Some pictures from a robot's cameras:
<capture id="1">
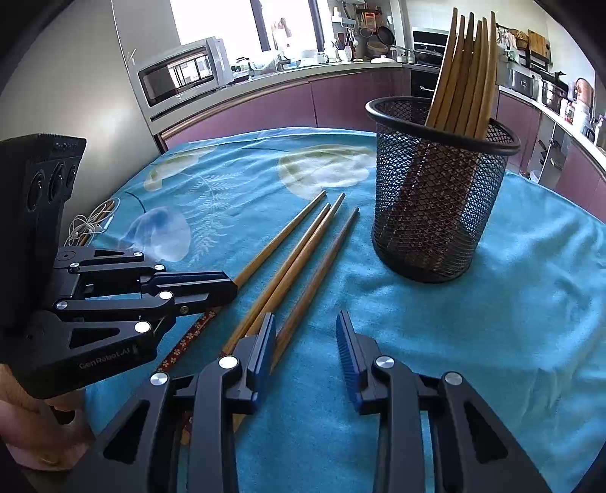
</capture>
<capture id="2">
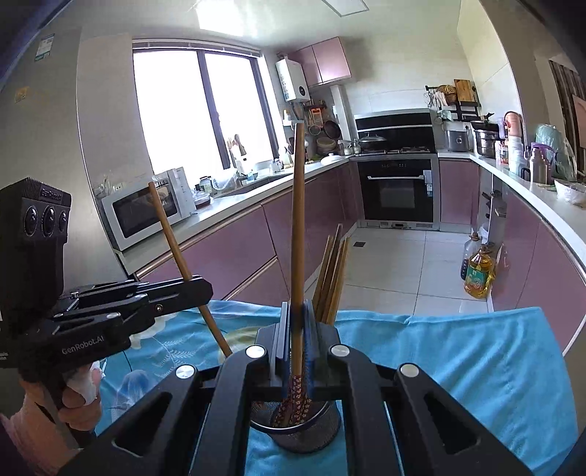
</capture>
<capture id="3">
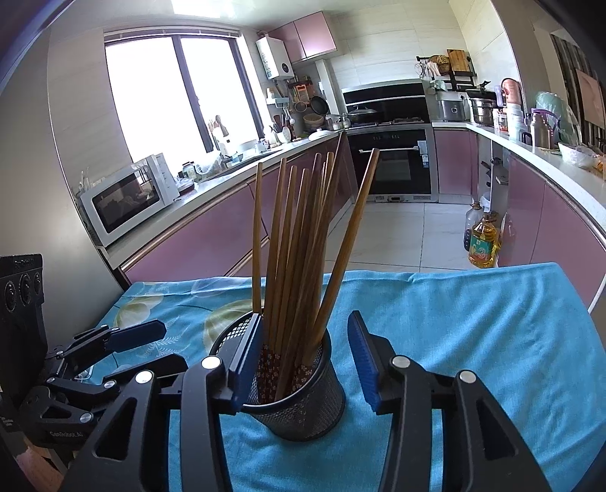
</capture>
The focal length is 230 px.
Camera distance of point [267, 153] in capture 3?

About 1736 mm from the camera.

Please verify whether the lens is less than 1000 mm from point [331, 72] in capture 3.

no

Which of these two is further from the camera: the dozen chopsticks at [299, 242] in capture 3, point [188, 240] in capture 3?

It's point [188, 240] in capture 3.

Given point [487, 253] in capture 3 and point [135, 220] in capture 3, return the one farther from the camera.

Point [487, 253] in capture 3 is the more distant one.

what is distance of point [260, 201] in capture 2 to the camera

Point [260, 201] in capture 2 sits about 1172 mm away.

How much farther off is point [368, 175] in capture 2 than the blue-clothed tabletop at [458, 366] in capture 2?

Just about 1896 mm.

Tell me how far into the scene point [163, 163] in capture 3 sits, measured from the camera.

843 mm from the camera.

